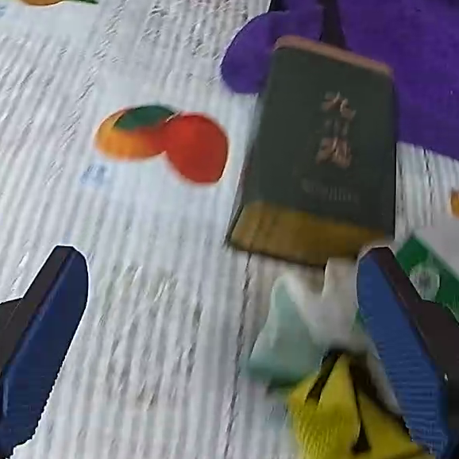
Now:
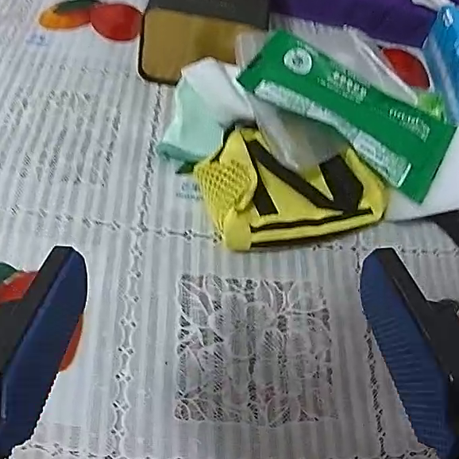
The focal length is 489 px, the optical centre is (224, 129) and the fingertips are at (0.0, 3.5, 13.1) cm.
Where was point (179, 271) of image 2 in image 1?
out of view
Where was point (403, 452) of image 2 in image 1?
out of view
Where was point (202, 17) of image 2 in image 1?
[321, 217]
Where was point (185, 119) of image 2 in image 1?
[280, 334]
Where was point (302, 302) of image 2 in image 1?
out of view
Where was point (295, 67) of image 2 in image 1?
[422, 289]
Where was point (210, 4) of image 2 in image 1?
[330, 195]
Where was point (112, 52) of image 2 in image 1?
[190, 201]
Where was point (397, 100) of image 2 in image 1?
out of view
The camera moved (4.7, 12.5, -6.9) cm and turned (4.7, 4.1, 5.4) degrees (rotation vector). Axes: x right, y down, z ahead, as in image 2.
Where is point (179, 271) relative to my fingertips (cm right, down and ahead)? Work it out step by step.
Same point in image 1: out of view, so can't triangulate
Depth ≈ 24.1 cm
Right of the camera ≈ -2.3 cm
Down from the camera ≈ 7.2 cm
From the fingertips = (right, down, depth) − fingertips = (-2.3, 7.2, 24.1) − (0.0, 3.5, 13.1) = (-2.3, 3.7, 11.0) cm
Between the fingers? no
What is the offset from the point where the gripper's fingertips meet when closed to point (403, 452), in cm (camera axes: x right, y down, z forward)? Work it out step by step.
Same point in image 1: out of view, so can't triangulate
Depth ≈ 18.8 cm
Right of the camera ≈ 8.7 cm
Down from the camera ≈ 15.7 cm
From the fingertips = (right, down, depth) − fingertips = (8.7, 15.7, 18.8) − (0.0, 3.5, 13.1) = (8.7, 12.2, 5.7) cm
Between the fingers? no
